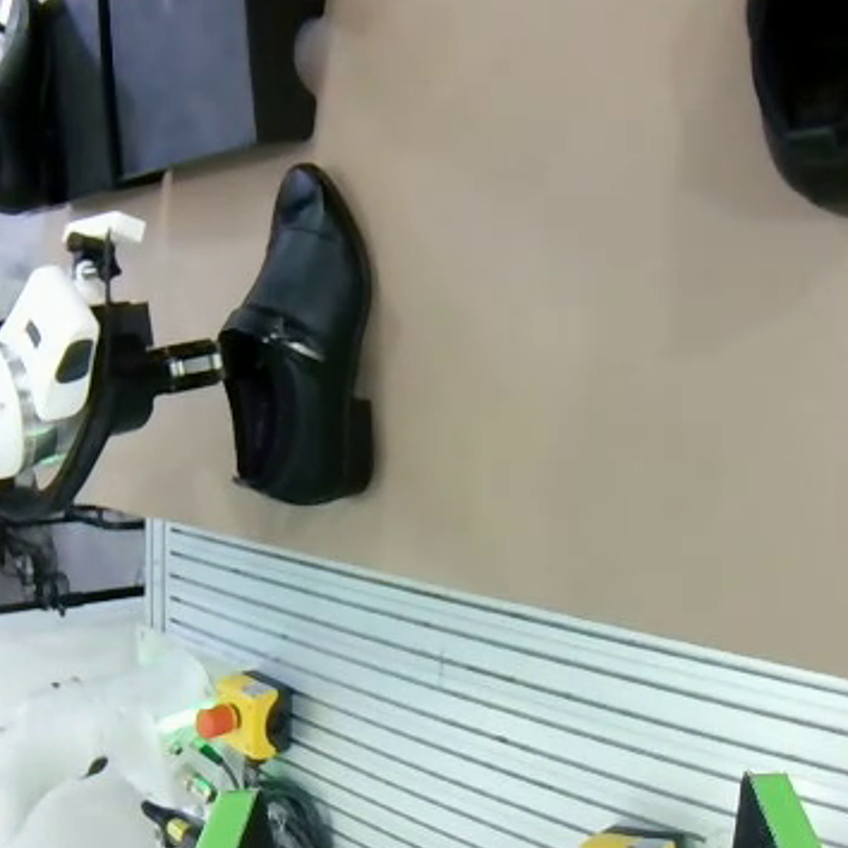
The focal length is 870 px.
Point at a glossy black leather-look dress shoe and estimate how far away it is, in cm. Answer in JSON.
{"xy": [291, 343], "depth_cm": 59.7}
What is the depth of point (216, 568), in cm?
103.1
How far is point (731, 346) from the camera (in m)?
0.488
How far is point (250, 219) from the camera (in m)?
0.725
